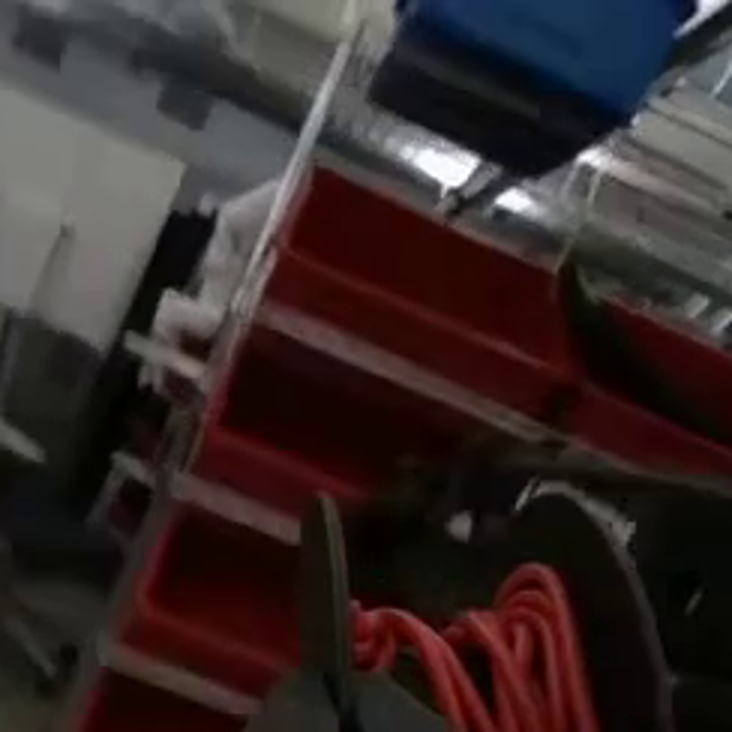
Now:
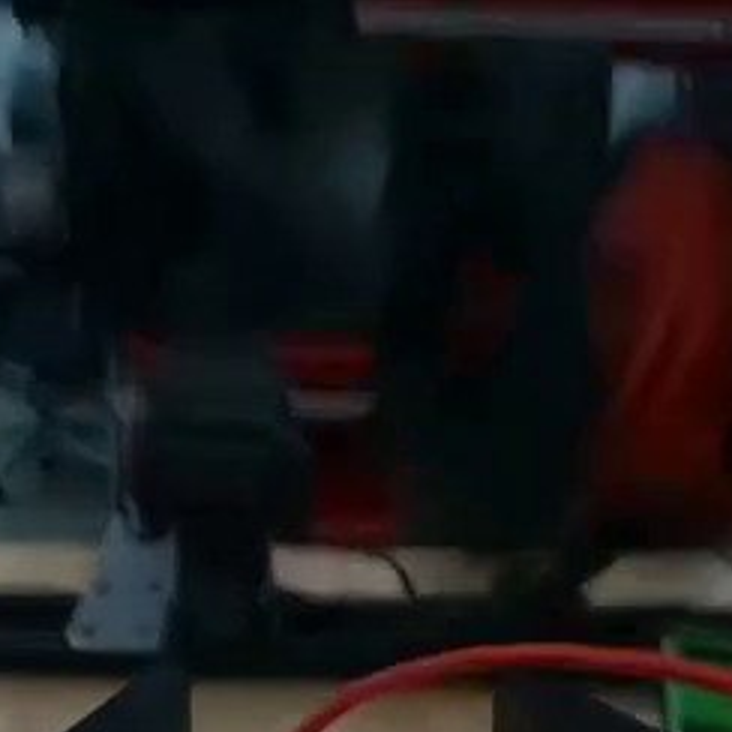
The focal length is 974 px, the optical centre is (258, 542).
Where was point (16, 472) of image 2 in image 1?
out of view
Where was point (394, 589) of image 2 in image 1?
out of view
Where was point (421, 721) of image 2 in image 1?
out of view
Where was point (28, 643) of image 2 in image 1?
out of view
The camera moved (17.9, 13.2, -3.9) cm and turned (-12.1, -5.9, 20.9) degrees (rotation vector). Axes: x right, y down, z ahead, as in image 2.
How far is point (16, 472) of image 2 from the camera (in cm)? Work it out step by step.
Match in image 1: out of view, so can't triangulate
Estimated depth ≈ 318.0 cm
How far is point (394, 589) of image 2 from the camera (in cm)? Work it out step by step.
Match in image 1: out of view, so can't triangulate
Estimated depth ≈ 60.0 cm
